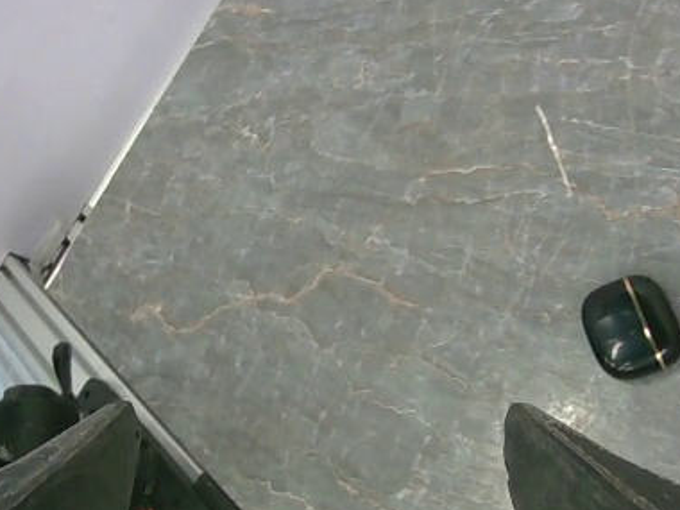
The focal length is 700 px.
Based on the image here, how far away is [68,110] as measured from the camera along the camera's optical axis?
696 mm

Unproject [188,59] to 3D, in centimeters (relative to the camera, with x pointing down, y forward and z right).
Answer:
(-18.0, 66.6, -14.1)

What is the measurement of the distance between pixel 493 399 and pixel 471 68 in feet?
0.756

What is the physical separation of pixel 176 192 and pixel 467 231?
277 millimetres

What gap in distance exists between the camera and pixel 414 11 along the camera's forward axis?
541 mm

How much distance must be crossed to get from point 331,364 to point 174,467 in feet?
0.479

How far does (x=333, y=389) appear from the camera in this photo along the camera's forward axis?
18.26 inches

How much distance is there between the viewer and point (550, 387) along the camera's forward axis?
391 mm

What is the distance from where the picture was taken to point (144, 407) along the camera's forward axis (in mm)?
544

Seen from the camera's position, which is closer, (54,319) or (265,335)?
(265,335)

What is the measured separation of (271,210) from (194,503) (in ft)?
0.742

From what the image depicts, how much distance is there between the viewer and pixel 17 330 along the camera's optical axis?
0.665 metres

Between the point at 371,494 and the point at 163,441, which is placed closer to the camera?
the point at 371,494

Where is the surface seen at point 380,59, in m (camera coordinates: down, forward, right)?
(-0.145, 0.542, 0.030)

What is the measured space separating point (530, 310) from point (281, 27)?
0.342m

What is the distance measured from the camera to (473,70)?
49.4cm

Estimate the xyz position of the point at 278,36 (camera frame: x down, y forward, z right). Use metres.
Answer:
(-0.183, 0.610, -0.053)

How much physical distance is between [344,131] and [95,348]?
11.20 inches

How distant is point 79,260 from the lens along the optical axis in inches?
25.65

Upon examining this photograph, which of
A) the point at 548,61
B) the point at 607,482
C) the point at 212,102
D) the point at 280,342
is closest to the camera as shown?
the point at 607,482

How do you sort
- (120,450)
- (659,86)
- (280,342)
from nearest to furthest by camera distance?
(120,450), (659,86), (280,342)

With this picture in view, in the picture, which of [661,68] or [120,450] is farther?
[661,68]

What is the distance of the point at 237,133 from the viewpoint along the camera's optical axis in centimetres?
59.7
